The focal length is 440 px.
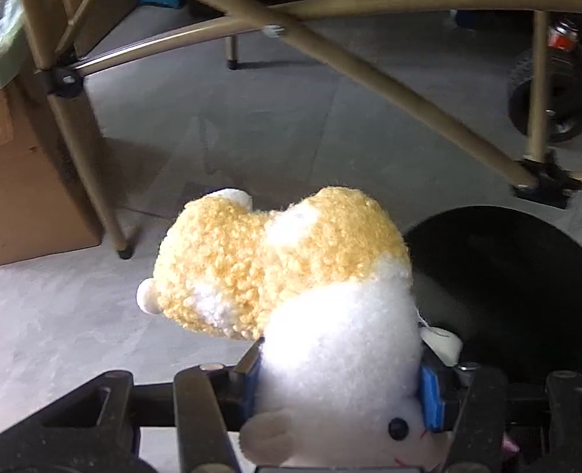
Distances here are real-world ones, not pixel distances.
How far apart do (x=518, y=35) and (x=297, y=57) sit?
0.62 m

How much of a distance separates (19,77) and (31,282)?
12.95 inches

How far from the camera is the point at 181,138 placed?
2.301 feet

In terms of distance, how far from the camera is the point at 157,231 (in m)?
0.61

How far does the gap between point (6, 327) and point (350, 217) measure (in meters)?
0.58

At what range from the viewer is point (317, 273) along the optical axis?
0.14 meters

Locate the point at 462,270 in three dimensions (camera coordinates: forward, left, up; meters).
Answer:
(0.379, -0.157, -0.032)

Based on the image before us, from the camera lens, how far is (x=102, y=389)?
8.7 centimetres

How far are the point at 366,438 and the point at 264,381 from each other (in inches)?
1.23

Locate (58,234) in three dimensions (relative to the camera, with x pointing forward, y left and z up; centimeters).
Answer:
(54.8, 32.5, 0.3)

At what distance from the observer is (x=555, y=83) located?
638 millimetres

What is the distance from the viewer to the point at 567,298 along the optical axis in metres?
0.32

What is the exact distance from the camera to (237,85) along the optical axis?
77.5 cm

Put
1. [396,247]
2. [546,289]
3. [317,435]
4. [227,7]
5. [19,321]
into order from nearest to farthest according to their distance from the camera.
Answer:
[317,435], [396,247], [227,7], [546,289], [19,321]

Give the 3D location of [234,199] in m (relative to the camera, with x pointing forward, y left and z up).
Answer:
(0.171, 0.022, 0.014)

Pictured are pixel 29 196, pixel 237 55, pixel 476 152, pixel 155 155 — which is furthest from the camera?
pixel 237 55

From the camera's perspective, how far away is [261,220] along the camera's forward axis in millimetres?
159

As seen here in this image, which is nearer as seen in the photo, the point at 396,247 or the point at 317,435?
the point at 317,435

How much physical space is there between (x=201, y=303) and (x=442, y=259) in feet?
0.86

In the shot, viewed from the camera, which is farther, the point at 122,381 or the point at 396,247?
the point at 396,247

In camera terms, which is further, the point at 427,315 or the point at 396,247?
the point at 427,315

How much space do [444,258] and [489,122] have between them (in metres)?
0.53

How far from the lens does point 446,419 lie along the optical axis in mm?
96
